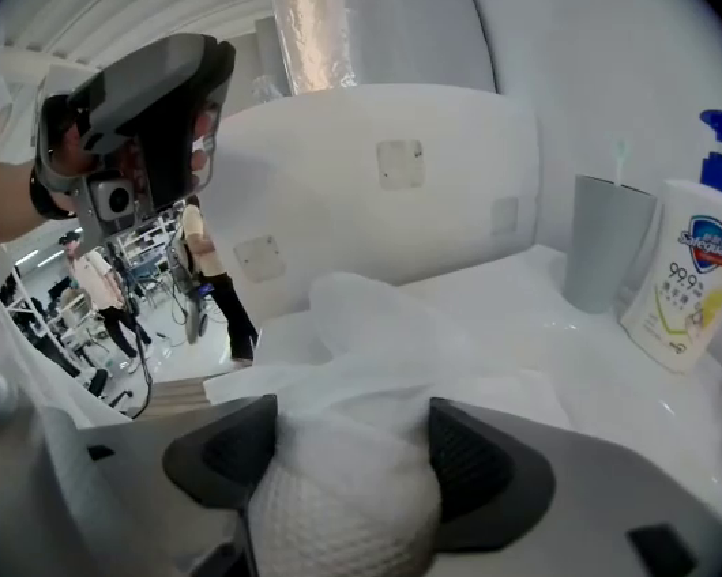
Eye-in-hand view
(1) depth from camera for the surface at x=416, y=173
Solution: About 234 mm.
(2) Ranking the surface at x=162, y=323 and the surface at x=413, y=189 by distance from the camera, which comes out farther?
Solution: The surface at x=162, y=323.
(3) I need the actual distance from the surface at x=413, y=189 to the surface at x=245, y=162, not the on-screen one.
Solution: roughly 200 mm
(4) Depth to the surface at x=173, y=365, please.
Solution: Around 1200 mm.
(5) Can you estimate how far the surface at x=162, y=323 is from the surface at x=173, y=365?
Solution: I get 664 mm.
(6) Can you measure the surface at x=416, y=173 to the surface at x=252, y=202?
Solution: Around 199 mm, point to point.
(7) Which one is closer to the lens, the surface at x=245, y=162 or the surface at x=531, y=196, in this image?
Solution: The nearer one is the surface at x=245, y=162.
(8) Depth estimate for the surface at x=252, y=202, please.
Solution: Looks like 212 mm.
